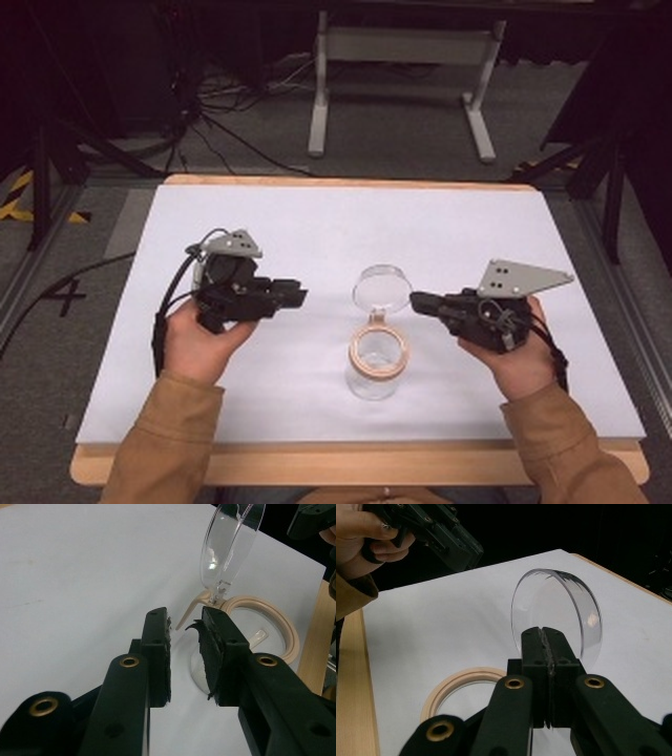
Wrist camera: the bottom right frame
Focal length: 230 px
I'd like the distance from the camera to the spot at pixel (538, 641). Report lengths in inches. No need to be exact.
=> It's roughly 4 in from the lens.
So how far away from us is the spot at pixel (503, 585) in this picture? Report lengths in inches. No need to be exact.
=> Close to 19 in.
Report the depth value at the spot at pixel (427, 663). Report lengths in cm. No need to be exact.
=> Roughly 33 cm from the viewpoint.
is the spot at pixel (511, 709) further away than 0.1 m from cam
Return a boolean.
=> false
